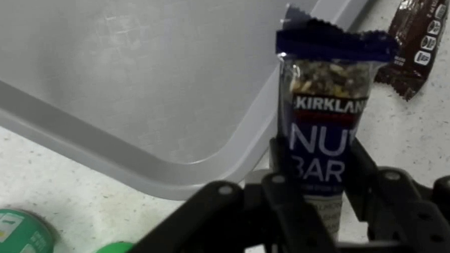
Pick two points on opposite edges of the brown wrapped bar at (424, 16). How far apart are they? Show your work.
Real size ≈ 2.6 cm
Edge pixels: (398, 7), (445, 24)
Size in pixels = sqrt((445 - 398)^2 + (24 - 7)^2) = 50 px
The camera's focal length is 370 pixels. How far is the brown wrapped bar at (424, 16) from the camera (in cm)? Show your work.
Distance from the camera = focal length * real size / size in pixels = 370 * 2.6 / 50 = 19.2 cm
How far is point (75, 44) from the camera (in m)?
0.22
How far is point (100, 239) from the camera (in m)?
0.27
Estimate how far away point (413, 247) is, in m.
0.09
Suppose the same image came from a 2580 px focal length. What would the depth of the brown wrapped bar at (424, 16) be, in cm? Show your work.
Distance from the camera = focal length * real size / size in pixels = 2580 * 2.6 / 50 = 134.2 cm
